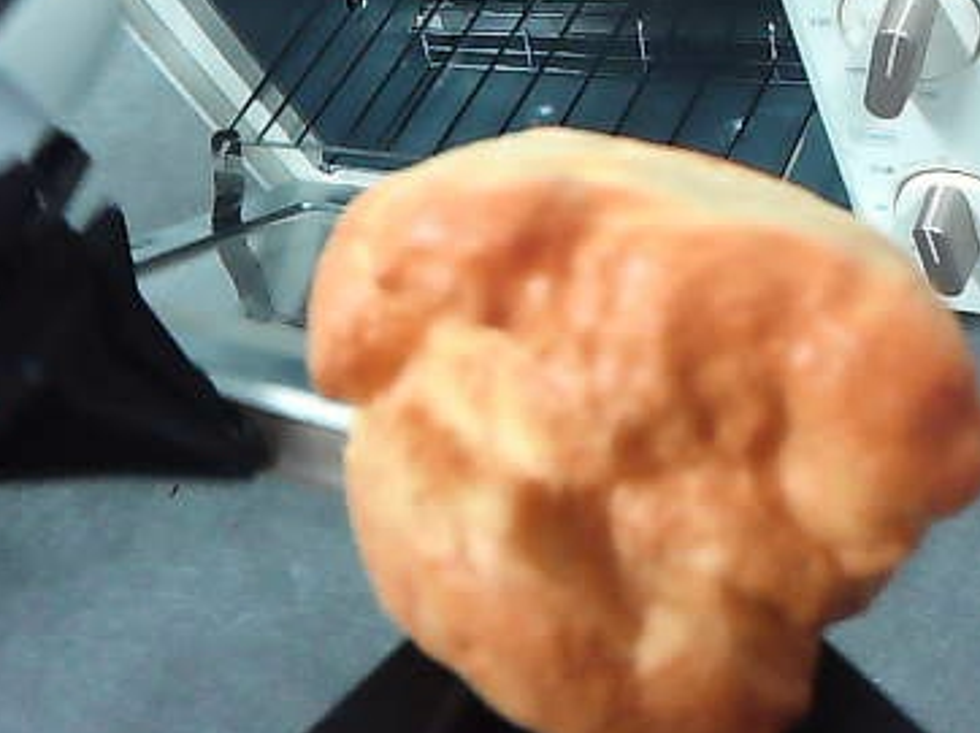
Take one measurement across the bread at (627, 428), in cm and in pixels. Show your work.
Real size ≈ 4.6 cm
Edges: (351, 209), (858, 611)
Size in pixels = √((858 - 351)² + (611 - 209)²) = 647 px
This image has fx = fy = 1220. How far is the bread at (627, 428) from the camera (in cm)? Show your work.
Distance = focal length · real size / size in pixels = 1220 · 4.6 / 647 = 8.7 cm
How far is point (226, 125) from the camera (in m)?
0.540
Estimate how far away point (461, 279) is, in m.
0.082
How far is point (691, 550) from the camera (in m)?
0.080
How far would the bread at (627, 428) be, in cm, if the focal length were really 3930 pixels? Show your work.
Distance = focal length · real size / size in pixels = 3930 · 4.6 / 647 = 27.9 cm
